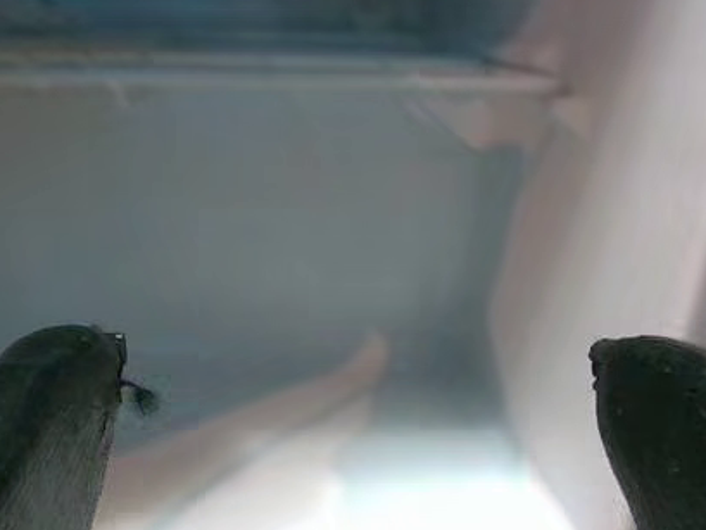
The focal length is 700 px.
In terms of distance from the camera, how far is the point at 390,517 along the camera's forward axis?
32.1cm

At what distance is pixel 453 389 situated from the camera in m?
0.42

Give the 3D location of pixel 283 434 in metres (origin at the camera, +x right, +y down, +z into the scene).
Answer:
(-0.037, 0.090, 0.370)

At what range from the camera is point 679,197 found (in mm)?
249

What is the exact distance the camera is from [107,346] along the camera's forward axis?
0.292 feet

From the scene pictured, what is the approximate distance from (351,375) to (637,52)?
0.24 metres

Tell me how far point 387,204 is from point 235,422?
148 mm

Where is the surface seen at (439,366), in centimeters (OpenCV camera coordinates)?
(5.2, 6.3, 43.2)

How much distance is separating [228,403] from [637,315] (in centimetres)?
22.2

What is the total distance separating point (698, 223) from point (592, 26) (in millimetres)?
109

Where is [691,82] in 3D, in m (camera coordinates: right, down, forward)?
(0.113, -0.061, 0.243)

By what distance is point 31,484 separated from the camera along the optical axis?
64 mm

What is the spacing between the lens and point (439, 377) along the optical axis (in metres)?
0.43

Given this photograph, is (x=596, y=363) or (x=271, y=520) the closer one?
(x=596, y=363)

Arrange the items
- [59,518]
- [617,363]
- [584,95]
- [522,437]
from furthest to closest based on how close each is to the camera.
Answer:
[522,437] → [584,95] → [617,363] → [59,518]

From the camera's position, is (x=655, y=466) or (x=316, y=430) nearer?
(x=655, y=466)

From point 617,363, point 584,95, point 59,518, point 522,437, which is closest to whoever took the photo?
point 59,518

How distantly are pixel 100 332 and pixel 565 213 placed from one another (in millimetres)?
275

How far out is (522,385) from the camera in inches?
14.73

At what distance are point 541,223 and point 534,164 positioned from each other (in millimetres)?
29

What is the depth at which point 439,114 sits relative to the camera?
0.38 m

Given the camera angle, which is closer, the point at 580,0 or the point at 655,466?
the point at 655,466

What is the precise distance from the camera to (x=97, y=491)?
0.294 feet
